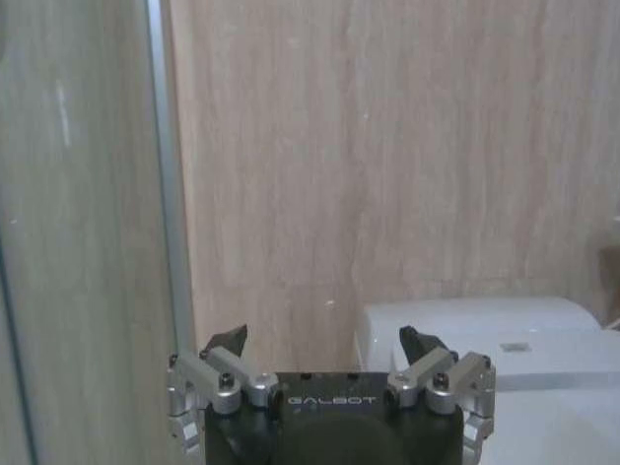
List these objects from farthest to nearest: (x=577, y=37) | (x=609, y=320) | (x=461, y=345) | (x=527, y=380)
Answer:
(x=609, y=320) > (x=577, y=37) > (x=461, y=345) > (x=527, y=380)

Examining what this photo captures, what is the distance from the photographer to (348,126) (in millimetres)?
683

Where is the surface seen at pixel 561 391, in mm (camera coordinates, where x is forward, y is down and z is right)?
(428, 163, 343)

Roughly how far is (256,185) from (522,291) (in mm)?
647

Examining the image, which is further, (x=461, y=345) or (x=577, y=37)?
(x=577, y=37)

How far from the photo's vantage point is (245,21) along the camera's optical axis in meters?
0.666

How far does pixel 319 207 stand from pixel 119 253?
1.451 feet

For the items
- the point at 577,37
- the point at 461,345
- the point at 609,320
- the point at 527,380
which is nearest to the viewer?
the point at 527,380

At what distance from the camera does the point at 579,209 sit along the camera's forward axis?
718mm

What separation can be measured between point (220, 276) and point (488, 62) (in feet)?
2.217

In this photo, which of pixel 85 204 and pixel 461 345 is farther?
pixel 85 204

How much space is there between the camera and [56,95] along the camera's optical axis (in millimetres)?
665

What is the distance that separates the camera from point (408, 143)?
68.8 cm

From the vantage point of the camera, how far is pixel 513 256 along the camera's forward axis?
2.401 ft

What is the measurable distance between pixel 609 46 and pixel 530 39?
0.168m

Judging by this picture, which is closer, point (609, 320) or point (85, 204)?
point (85, 204)

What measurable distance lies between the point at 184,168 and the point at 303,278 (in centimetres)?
31.8

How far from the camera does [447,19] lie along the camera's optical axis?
25.82 inches

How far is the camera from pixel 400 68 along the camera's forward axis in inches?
26.27

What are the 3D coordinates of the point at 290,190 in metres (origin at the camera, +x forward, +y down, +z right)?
(0.702, -0.068, -0.043)

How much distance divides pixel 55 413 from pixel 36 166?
0.425 m

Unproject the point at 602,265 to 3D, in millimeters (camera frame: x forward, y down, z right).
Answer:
(739, 58, 689)

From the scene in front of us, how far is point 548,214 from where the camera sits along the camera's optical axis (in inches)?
28.28
